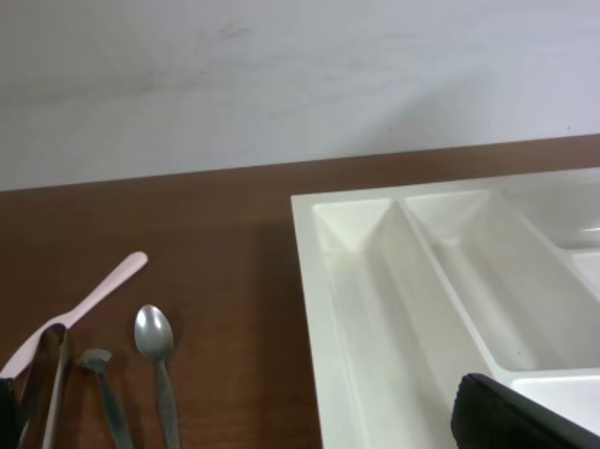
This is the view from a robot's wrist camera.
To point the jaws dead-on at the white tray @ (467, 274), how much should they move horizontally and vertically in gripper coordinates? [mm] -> right: 188, down: 120
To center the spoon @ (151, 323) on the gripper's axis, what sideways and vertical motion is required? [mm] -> left: 64, down: 128
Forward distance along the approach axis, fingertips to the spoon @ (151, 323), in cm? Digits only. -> 20.0
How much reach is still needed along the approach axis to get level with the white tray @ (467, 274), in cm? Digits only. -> 25.7
